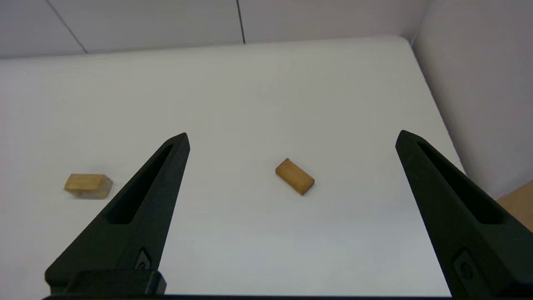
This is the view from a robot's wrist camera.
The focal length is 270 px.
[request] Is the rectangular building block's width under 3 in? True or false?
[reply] True.
